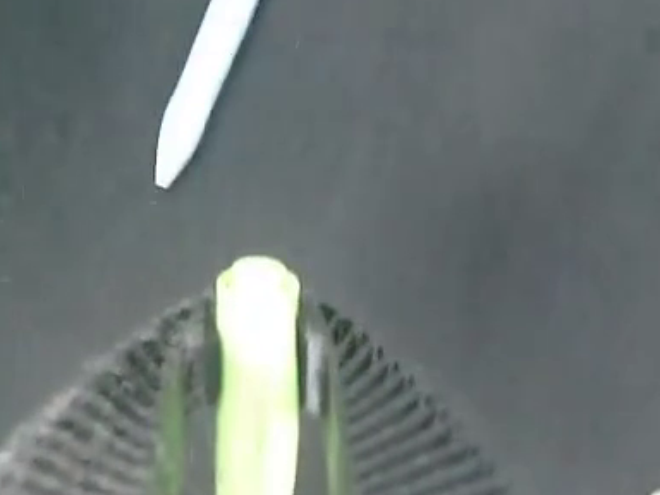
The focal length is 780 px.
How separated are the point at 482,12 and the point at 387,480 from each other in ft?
0.65

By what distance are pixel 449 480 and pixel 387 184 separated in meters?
0.17

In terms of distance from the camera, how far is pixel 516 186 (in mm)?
266

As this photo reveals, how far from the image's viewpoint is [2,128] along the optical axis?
218 millimetres

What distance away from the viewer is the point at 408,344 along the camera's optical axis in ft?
0.86

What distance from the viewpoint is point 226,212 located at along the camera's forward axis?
239mm

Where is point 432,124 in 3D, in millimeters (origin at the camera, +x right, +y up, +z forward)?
(33, 40, 255)

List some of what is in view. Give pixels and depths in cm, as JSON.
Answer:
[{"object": "green pen", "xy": [258, 392], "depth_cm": 12.6}]

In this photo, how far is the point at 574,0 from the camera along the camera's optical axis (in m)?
0.26

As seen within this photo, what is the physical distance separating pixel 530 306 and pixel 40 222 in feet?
0.53

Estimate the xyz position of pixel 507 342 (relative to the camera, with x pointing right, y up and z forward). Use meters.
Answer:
(0.061, -0.033, 0.271)

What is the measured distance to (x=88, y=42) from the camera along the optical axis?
0.22 meters

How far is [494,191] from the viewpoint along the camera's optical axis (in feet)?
0.86

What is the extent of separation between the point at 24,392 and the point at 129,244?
0.173 ft

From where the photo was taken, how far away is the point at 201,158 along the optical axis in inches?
9.24
